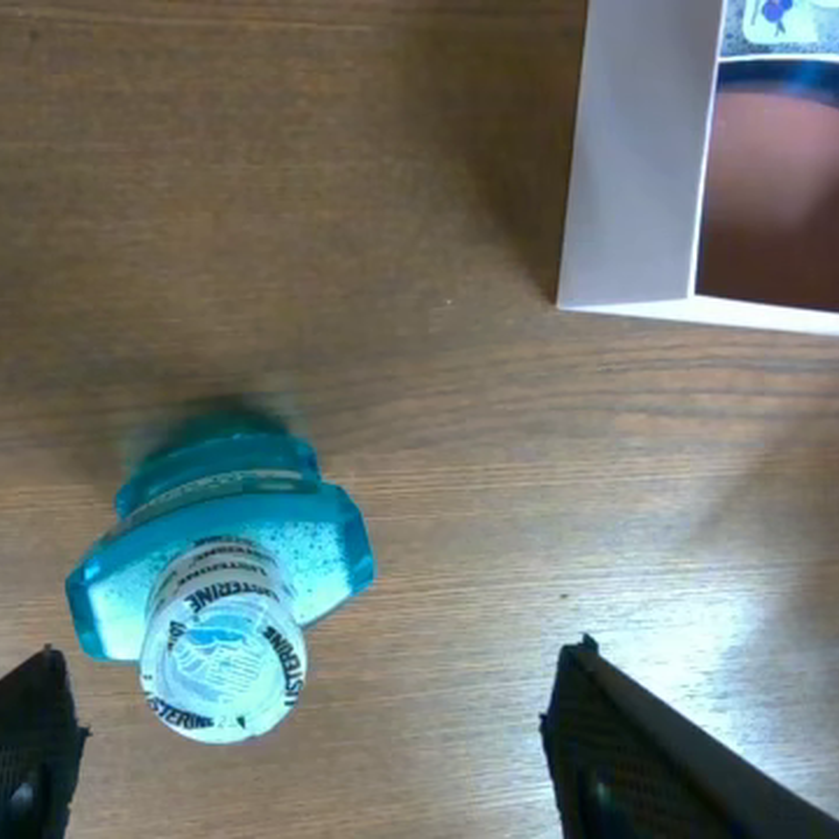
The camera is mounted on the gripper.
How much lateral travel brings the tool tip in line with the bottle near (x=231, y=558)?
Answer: left by 1.7 centimetres
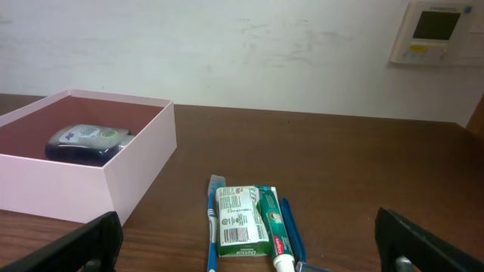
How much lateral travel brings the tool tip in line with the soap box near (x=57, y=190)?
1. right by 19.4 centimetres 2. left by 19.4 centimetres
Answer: 2. left by 19.4 centimetres
